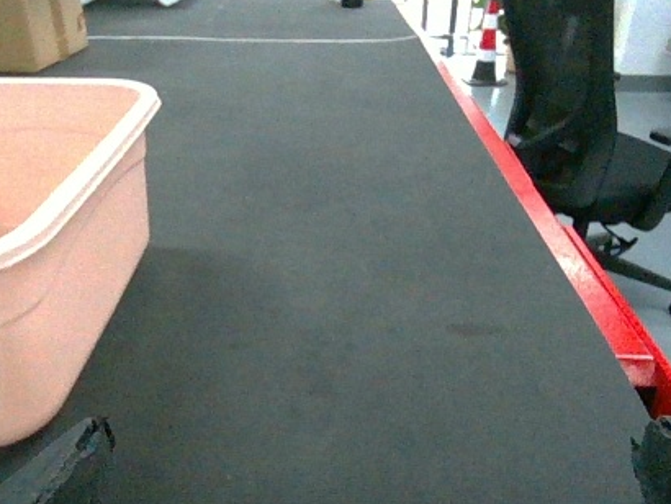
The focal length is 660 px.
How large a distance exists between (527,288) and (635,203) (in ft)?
4.298

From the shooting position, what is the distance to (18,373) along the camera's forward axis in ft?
1.137

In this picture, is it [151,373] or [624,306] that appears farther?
[624,306]

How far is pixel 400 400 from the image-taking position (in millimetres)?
431

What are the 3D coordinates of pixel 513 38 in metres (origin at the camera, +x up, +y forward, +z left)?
(0.567, 1.793, -0.469)

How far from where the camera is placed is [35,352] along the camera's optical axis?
1.160ft

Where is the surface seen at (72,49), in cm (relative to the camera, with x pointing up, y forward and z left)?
(41.6, 134.9, 54.3)

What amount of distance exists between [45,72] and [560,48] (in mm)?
1157

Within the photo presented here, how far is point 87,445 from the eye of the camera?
0.092 metres

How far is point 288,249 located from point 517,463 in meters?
0.305

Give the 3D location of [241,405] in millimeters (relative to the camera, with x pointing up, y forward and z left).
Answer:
(-100, 421, 62)

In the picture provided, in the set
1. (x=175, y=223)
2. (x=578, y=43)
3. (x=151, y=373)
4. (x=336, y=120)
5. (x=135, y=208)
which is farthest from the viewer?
(x=578, y=43)

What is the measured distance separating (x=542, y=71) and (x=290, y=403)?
152.7cm

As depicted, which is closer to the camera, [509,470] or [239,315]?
[509,470]

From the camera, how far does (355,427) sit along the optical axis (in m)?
0.406

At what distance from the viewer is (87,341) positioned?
432mm

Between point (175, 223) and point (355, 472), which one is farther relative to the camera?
point (175, 223)

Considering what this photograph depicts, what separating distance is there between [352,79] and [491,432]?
2.939 ft

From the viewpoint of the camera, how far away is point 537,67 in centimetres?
174.0

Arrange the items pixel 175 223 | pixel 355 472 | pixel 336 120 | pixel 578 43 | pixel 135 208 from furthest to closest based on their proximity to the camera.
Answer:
pixel 578 43 → pixel 336 120 → pixel 175 223 → pixel 135 208 → pixel 355 472

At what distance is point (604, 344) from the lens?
1.618ft

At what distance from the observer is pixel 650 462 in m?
0.097

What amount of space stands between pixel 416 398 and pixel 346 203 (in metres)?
0.322
